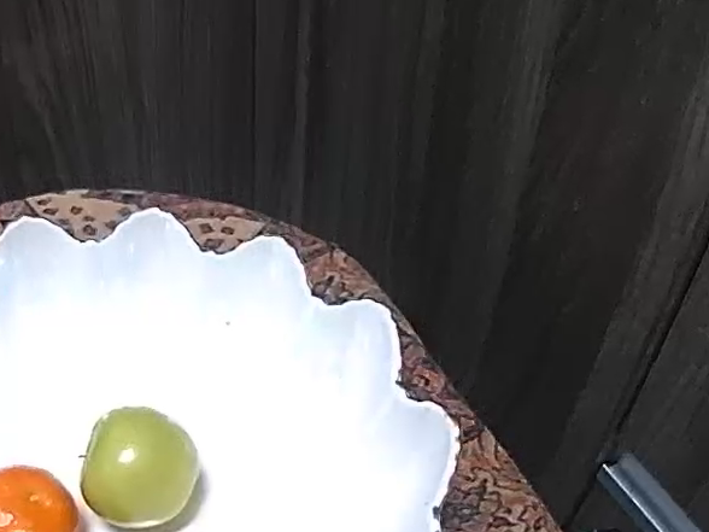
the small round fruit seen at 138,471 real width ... 4.4 cm
